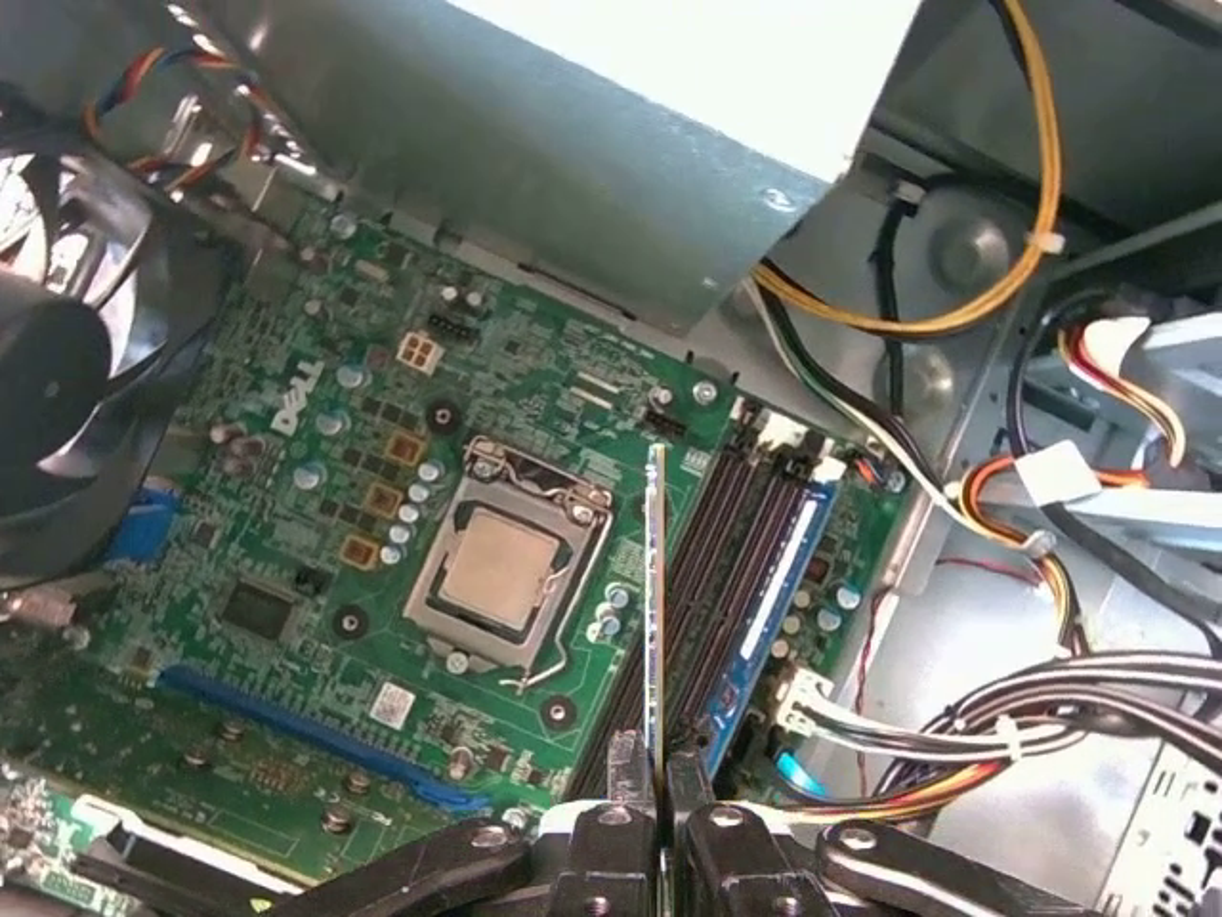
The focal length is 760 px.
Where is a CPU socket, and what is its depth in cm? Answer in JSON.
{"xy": [516, 549], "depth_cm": 24.8}
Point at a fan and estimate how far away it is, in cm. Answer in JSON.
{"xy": [111, 285], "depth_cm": 16.9}
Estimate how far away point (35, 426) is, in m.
0.151
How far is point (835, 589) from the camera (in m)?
0.254
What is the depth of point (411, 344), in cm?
24.3
